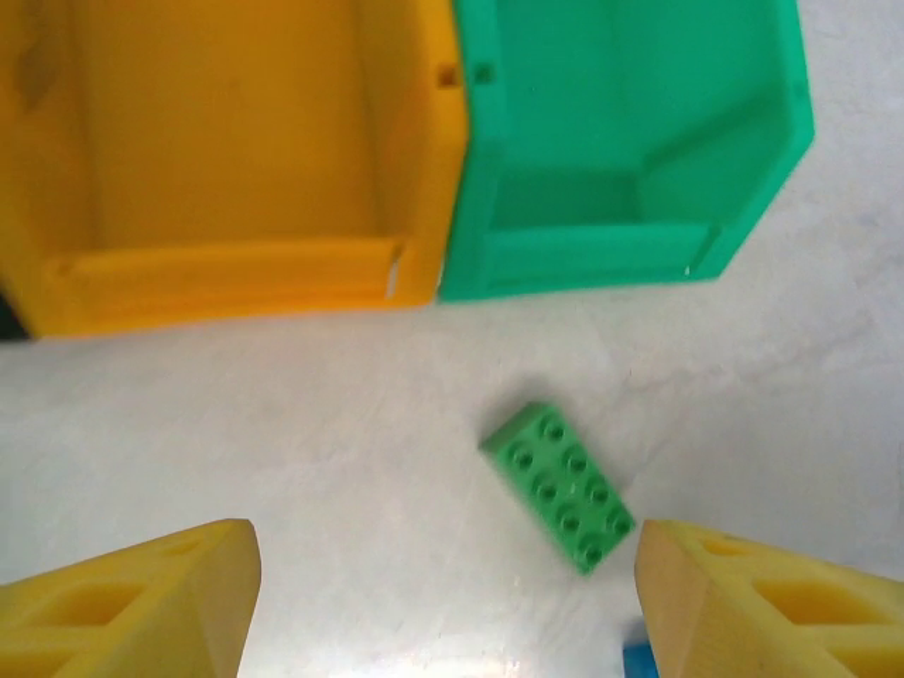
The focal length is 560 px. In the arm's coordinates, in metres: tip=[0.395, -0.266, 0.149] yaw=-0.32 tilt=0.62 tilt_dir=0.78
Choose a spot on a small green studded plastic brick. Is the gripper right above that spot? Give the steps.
Small green studded plastic brick: pixel (538, 452)
Going straight down, the gripper lands at: (345, 460)
Error right in the picture ≈ 0.071 m
Error up in the picture ≈ 0.002 m
Picture right, in the arm's axes = (cos(yaw), sin(yaw)) = (cos(-0.32), sin(-0.32)) = (0.949, -0.315)
Picture up, in the arm's axes = (-sin(yaw), cos(yaw)) = (0.315, 0.949)
Move = error right * picture right + error up * picture up = 0.071 * (0.949, -0.315) + 0.002 * (0.315, 0.949) = (0.068, -0.020) m
Target = tip + move = (0.395, -0.266) + (0.068, -0.020) = (0.463, -0.286) m
Distance to move = sqrt(0.068^2 + (-0.020)^2) = 0.071 m
Lined up (within 0.02 m)? 0.071 >= 0.02, so no
